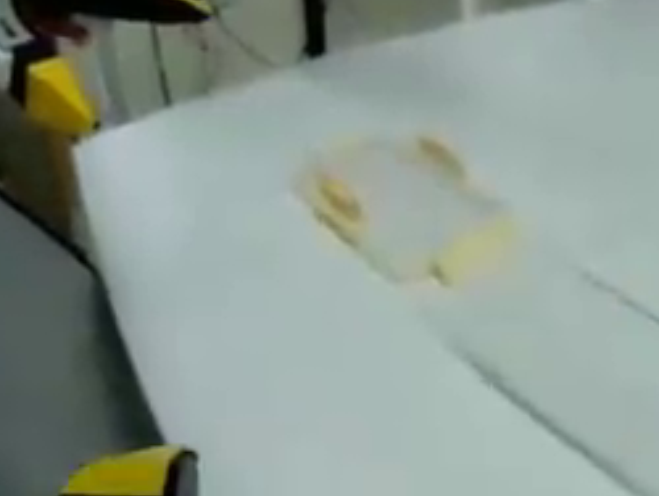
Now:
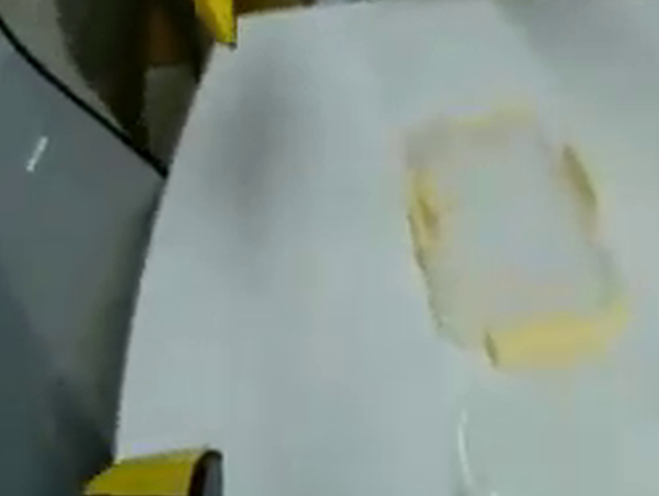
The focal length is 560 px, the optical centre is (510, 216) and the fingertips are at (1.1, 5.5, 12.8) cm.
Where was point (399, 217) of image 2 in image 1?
[313, 227]
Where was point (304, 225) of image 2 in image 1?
[242, 253]
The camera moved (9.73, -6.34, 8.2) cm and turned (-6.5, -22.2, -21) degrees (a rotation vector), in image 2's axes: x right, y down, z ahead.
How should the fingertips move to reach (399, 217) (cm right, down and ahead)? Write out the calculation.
Match in image 1: (313, 227)
Lens distortion: small
With the camera's turn undone = (313, 227) rotated by (6.5, 22.2, 21) degrees = (552, 135)
Shift in x = 552 - 399 = 153 px
Pixels from centre = 552 - 510 = 42 px
Depth = (focal length * move right - pixels from centre * move ahead) / shift = (560 * 9.73 - 42 * 8.2) / 153 = (5448.8 - 344.4) / 153 = 5104.4 / 153 = 33.4 cm
Right of the camera = (x - centre x) * depth / focal length = (399 - 510) * 33.4 / 560 = -6.6 cm
Down from the camera = (y - centre y) * depth / focal length = (217 - 216) * 33.4 / 560 = 0.1 cm
Offset = (right, down, depth) - fingertips = (-6.6, 0.1, 33.4) - (1.1, 5.5, 12.8) = (-7.7, -5.4, 20.6) cm
If I closed now, would that point be between the fingertips? no
